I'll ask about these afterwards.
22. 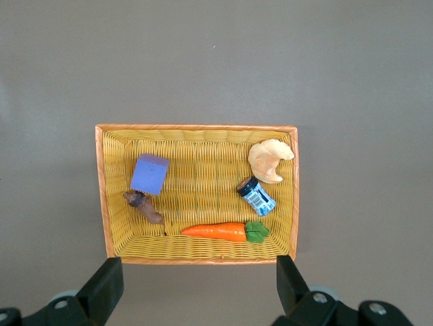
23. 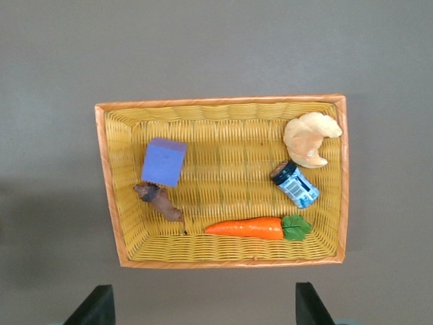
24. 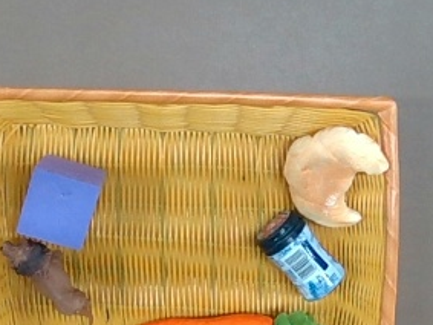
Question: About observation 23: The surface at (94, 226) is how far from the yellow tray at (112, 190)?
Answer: about 13 centimetres

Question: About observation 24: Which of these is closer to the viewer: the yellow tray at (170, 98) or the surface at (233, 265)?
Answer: the yellow tray at (170, 98)

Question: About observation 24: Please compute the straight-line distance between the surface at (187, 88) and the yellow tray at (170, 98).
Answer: about 7 centimetres

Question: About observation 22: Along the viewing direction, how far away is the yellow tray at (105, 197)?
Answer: about 51 centimetres

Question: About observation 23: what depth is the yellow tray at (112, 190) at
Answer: about 51 centimetres

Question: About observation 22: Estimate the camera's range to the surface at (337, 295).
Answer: about 63 centimetres

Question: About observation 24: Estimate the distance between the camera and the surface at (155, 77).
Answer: about 57 centimetres

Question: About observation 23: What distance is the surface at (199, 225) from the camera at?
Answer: about 58 centimetres

